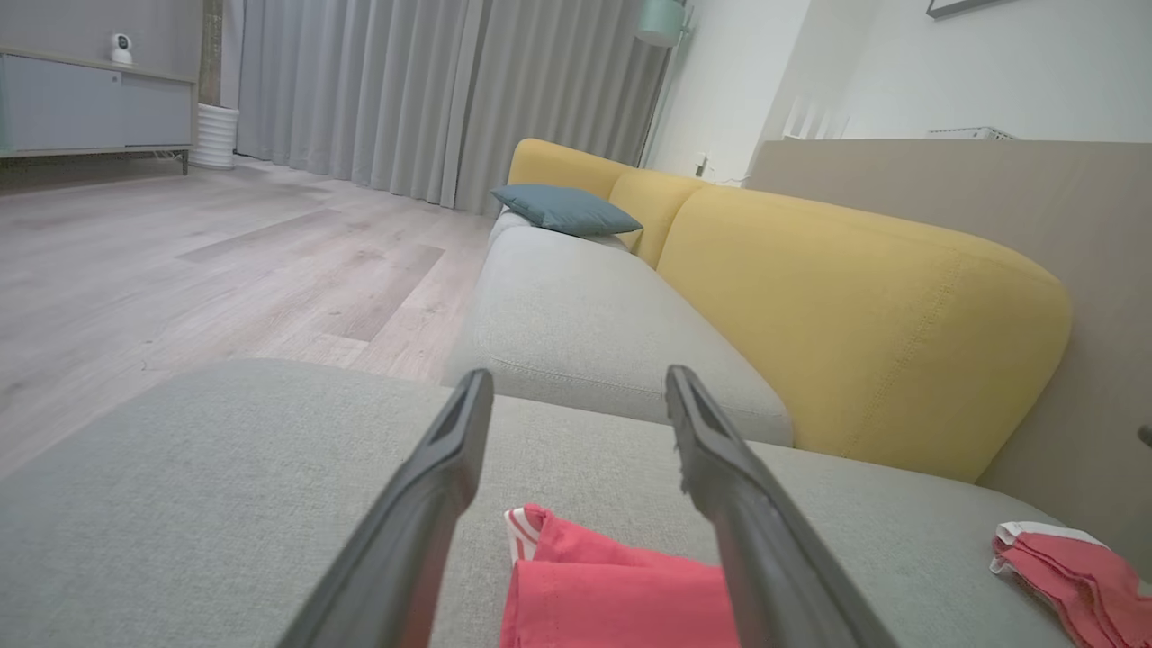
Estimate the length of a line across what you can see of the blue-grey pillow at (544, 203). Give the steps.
True size ~ 63.3 cm
Edges: (493, 190), (639, 228)
Size in pixels = sqrt((639 - 493)**2 + (228 - 190)**2) = 151 px
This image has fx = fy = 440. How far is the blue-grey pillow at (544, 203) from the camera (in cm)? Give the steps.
Distance from the camera = focal length * true size / size in pixels = 440 * 63.3 / 151 = 184.5 cm
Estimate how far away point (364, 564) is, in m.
0.06
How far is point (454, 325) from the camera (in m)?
1.50
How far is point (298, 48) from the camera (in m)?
3.06
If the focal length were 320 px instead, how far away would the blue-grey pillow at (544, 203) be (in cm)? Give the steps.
Distance from the camera = focal length * true size / size in pixels = 320 * 63.3 / 151 = 134.1 cm
